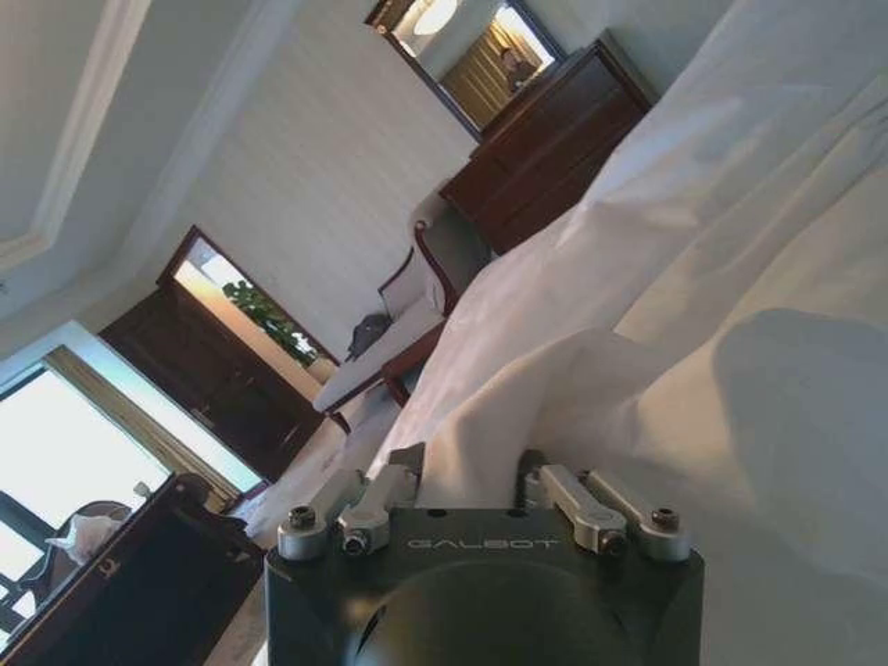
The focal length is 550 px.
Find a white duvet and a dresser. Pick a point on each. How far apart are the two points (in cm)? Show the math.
White duvet: at (688, 274), depth: about 40.9 cm
Dresser: at (537, 158), depth: about 277.1 cm
Gap across the image: about 92.2 cm
Depth gap = 277.1 - 40.9 = 236.2 cm
Distance = sqrt(gap across the image^2 + depth gap^2) = sqrt(92.2^2 + 236.2^2) = 253.6 cm
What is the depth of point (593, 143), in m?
2.635
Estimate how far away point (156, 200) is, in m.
4.259
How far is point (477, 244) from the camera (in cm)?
330.9
